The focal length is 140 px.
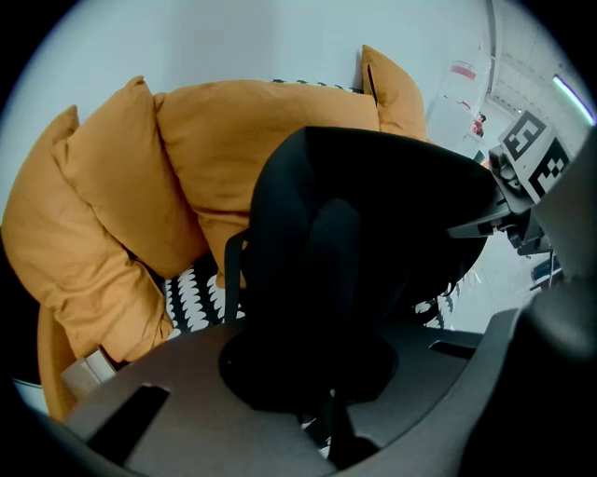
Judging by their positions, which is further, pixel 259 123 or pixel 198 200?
pixel 198 200

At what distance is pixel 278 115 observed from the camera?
6.44 inches

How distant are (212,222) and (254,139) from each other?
142 mm

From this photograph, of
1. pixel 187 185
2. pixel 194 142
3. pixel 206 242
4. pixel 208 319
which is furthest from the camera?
pixel 206 242

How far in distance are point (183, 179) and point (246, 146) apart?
10.8 centimetres

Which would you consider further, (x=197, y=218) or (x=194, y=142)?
(x=197, y=218)

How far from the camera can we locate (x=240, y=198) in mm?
193

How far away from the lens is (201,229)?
8.88 inches

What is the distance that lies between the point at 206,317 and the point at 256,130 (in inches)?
12.06

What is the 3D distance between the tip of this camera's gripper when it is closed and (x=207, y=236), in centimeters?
21.1

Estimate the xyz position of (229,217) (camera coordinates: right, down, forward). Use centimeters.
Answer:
(-10.7, -3.2, 20.1)

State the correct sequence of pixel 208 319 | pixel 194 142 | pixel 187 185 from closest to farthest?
1. pixel 194 142
2. pixel 187 185
3. pixel 208 319

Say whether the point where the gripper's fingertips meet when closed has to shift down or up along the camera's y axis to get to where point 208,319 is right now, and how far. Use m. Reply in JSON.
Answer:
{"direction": "down", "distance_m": 0.086}

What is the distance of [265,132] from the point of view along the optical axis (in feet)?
0.552

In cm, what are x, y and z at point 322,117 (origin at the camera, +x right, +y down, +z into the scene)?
(3.7, -20.1, 19.1)

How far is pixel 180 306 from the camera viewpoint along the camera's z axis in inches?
8.14

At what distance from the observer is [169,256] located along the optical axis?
0.695ft

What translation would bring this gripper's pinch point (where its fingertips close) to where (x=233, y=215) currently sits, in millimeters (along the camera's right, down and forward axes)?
(-108, -88, 91)

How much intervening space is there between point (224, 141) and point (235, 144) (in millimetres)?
16

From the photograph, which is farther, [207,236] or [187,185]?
[207,236]

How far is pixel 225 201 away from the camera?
0.627 ft

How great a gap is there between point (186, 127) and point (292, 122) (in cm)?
15.2

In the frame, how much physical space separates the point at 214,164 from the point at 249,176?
5.3 cm

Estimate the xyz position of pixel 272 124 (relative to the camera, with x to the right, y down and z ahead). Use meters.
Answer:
(-0.038, -0.162, 0.166)

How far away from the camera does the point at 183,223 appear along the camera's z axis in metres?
0.203

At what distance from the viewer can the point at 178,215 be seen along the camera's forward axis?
0.629 feet
